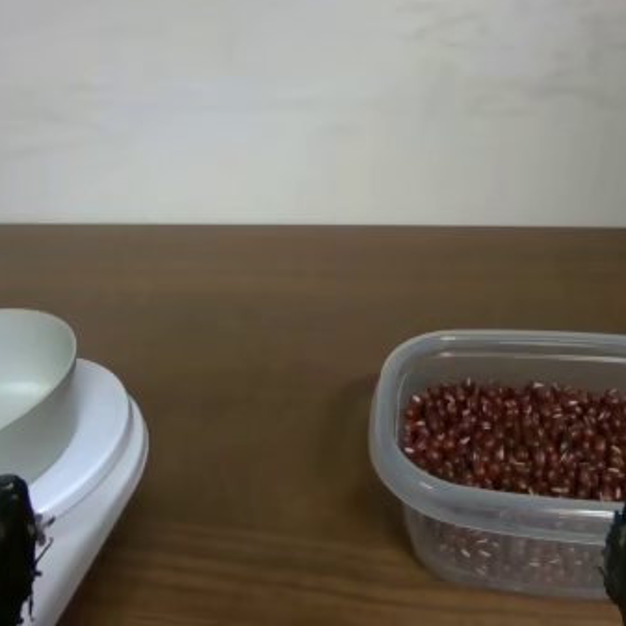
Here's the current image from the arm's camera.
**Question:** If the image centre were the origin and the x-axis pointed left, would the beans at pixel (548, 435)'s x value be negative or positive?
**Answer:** Negative

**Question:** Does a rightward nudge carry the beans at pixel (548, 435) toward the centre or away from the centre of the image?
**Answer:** Away from the centre

